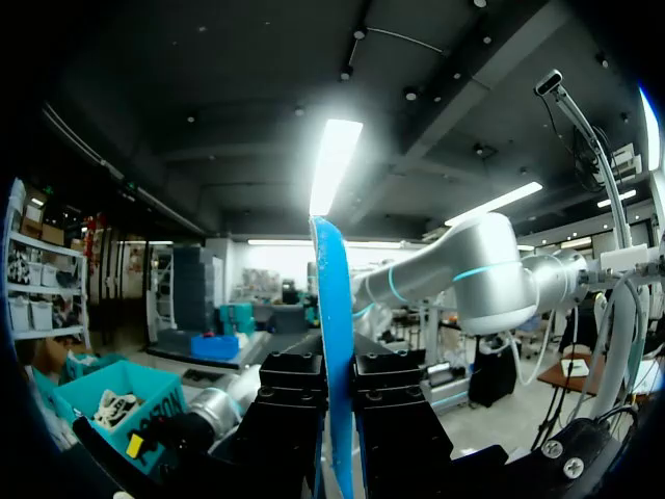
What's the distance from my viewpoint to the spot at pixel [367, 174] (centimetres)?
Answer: 313
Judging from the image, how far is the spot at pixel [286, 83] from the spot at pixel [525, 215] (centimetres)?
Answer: 556
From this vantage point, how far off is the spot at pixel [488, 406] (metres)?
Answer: 1.27
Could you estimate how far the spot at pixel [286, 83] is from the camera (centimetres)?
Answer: 169
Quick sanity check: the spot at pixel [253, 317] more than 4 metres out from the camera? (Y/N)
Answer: N
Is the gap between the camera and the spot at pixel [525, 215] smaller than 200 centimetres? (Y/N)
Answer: N
